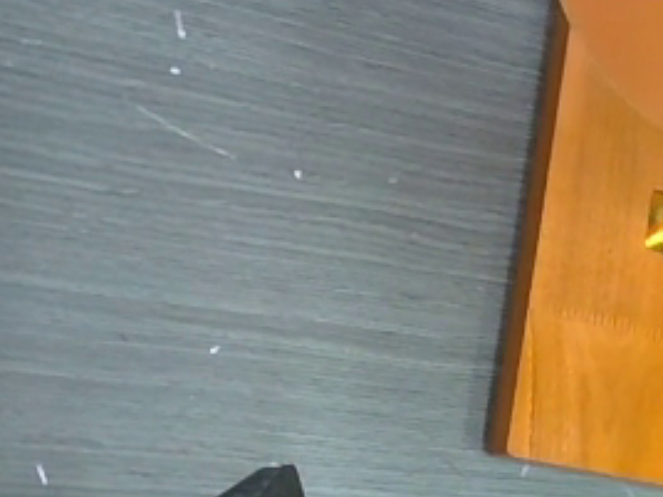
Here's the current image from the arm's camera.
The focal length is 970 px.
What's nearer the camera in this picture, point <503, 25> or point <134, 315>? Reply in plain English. point <134, 315>
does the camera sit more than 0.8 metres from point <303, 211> nope
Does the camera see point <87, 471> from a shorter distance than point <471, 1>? yep
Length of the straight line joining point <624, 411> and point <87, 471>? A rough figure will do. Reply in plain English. They're about 0.20 metres apart.
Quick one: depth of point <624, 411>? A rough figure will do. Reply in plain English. It's roughly 0.36 metres from the lens.
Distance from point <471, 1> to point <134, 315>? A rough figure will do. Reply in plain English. The distance is about 0.19 metres.
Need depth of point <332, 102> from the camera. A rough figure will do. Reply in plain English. I'd estimate 0.38 metres.
